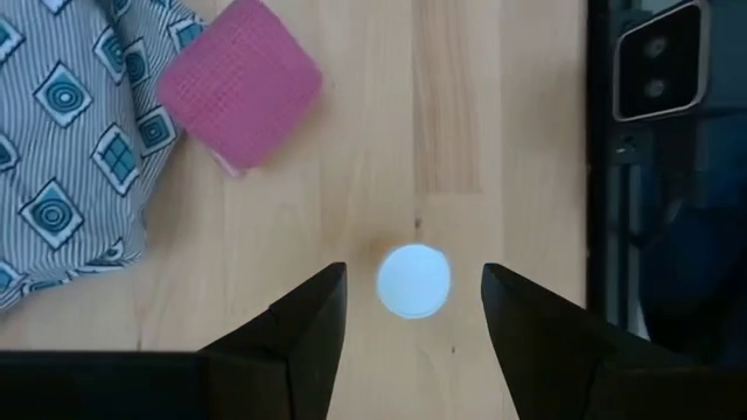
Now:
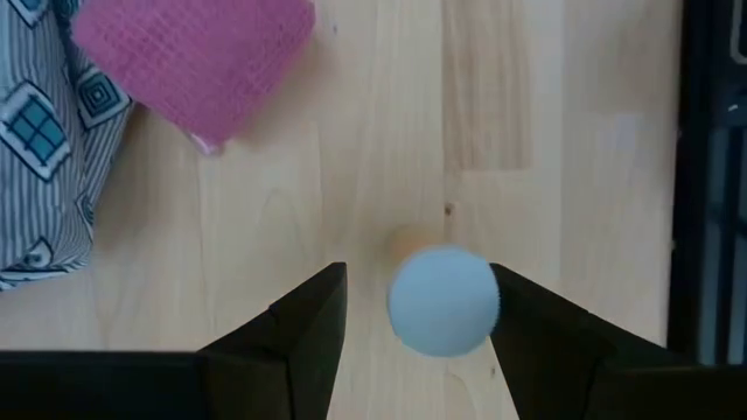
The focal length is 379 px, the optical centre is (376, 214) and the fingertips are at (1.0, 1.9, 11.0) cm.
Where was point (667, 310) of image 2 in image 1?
[584, 302]
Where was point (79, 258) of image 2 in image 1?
[136, 255]
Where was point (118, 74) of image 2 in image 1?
[188, 122]
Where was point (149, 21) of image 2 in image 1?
[214, 88]
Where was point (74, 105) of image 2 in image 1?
[137, 139]
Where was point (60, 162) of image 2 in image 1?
[131, 182]
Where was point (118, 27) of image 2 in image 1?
[192, 91]
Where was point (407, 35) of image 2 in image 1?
[387, 93]
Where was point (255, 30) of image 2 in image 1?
[282, 93]
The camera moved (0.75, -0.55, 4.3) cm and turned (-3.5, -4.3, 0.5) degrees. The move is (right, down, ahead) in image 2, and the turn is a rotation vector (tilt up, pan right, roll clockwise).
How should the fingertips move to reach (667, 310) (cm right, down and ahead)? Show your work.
In image 1: (584, 302)
Lens distortion: small
Without the rotation = (584, 302) rotated by (3.5, 4.3, -0.5) degrees = (620, 279)
Parallax in x = 620 - 667 = -47 px
Pixels from centre = 620 - 376 = 244 px
Depth = (focal length * move right - pixels from centre * move ahead) / parallax = (379 * 0.75 - 244 * 4.3) / (-47) = (284.25 - 1049.2) / (-47) = -764.95 / (-47) = 16.3 cm
Right of the camera: about 12.7 cm
Down from the camera: about 4.2 cm
Offset = (right, down, depth) - fingertips = (12.7, 4.2, 16.3) - (1.0, 1.9, 11.0) = (11.7, 2.3, 5.3) cm
Would closing now pinch that exact spot? no
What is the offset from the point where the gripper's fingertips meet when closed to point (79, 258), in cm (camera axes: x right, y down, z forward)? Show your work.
In image 1: (136, 255)
Lens distortion: small
Without the rotation = (136, 255) rotated by (3.5, 4.3, -0.5) degrees = (175, 232)
Parallax in x = 175 - 79 = 96 px
Pixels from centre = 175 - 376 = -201 px
Depth = (focal length * move right - pixels from centre * move ahead) / parallax = (379 * 0.75 - (-201) * 4.3) / 96 = (284.25 - (-864.3)) / 96 = 1148.55 / 96 = 12.0 cm
Right of the camera = (x - centre x) * depth / focal length = (79 - 376) * 12.0 / 379 = -9.4 cm
Down from the camera = (y - centre y) * depth / focal length = (258 - 214) * 12.0 / 379 = 1.4 cm
Offset = (right, down, depth) - fingertips = (-9.4, 1.4, 12.0) - (1.0, 1.9, 11.0) = (-10.4, -0.5, 1.0) cm
Would closing now pinch that exact spot? no
